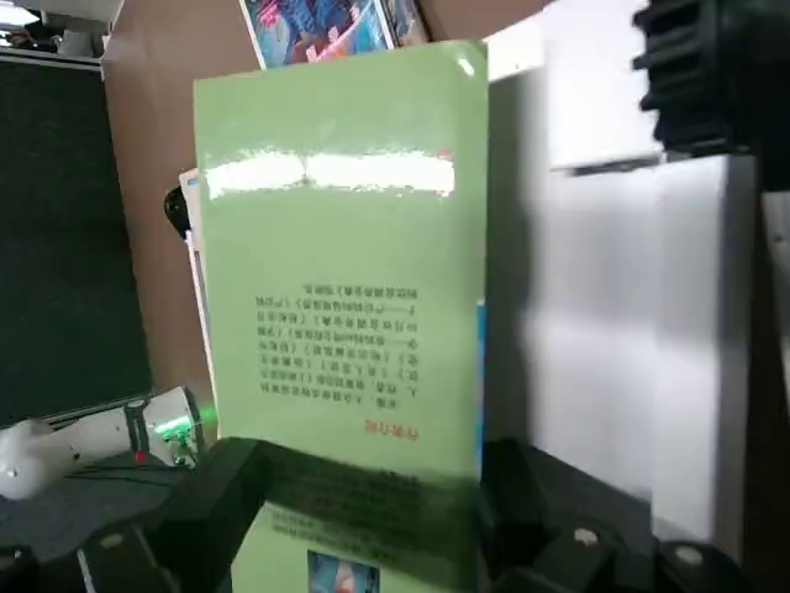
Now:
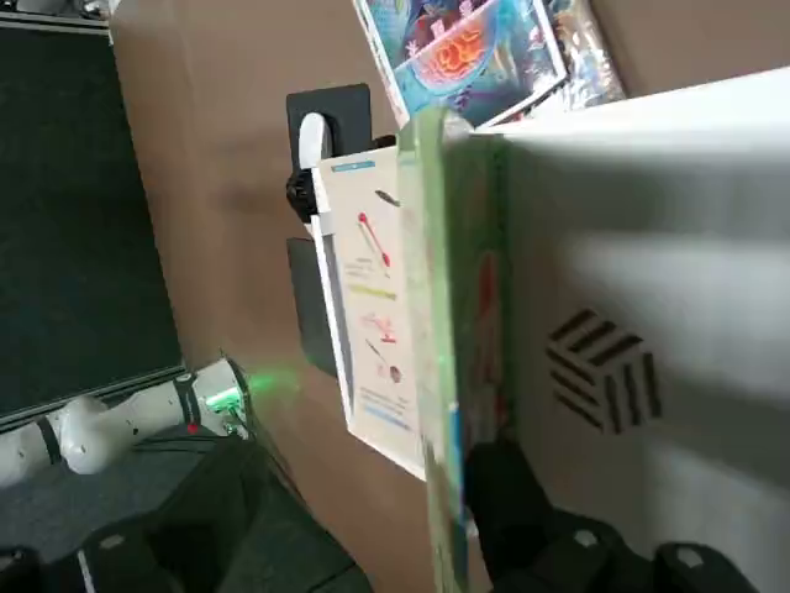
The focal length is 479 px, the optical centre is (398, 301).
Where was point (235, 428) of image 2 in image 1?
[182, 458]
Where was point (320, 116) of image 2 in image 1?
hidden
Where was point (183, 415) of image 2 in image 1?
[130, 442]
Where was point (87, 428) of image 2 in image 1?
[24, 450]
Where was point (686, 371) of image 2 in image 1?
hidden
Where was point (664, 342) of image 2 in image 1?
hidden
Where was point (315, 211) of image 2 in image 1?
[188, 226]
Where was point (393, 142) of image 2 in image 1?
hidden
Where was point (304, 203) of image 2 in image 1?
[177, 217]
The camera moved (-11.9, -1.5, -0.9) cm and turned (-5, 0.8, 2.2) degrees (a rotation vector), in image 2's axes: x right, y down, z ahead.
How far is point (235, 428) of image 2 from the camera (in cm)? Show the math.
In image 1: (182, 458)
Lens distortion: small
Without the rotation = (182, 458) rotated by (5, -0.8, -2.2) degrees = (185, 422)
Shift in x = 185 - 235 = -50 px
Pixels from centre = 185 - 398 = -213 px
Depth = (focal length × move right - pixels from centre × move ahead) / shift = (479 × (-11.9) - (-213) × (-0.9)) / (-50) = (-5700.1 - 191.7) / (-50) = -5891.8 / (-50) = 117.8 cm
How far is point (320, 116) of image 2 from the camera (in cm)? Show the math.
In image 1: hidden, so can't triangulate
Depth ≈ 58.5 cm
